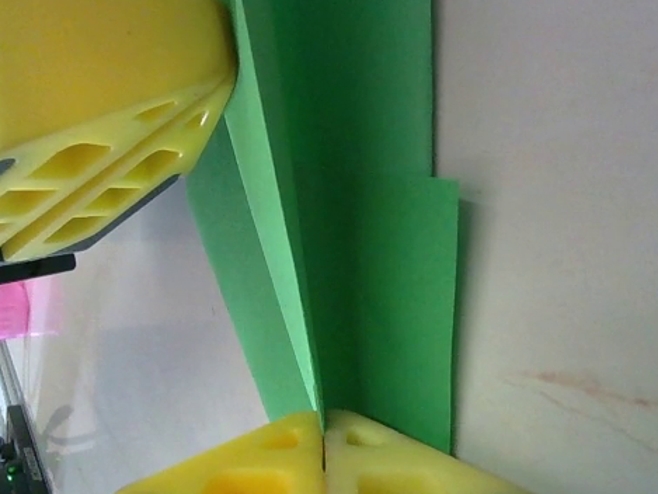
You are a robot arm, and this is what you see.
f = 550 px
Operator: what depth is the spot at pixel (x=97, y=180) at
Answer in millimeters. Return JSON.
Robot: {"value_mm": 97}
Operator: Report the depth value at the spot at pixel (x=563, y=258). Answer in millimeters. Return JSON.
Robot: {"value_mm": 69}
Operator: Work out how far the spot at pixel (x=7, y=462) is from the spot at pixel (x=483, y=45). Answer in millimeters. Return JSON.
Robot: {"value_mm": 515}
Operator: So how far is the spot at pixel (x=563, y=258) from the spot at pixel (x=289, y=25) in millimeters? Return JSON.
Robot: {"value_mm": 60}
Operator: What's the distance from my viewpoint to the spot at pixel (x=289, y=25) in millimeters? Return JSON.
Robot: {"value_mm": 95}
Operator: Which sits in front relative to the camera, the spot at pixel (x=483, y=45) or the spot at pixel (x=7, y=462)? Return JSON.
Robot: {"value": "spot at pixel (x=483, y=45)"}
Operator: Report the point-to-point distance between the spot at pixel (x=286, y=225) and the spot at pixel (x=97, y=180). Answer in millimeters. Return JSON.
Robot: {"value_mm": 36}
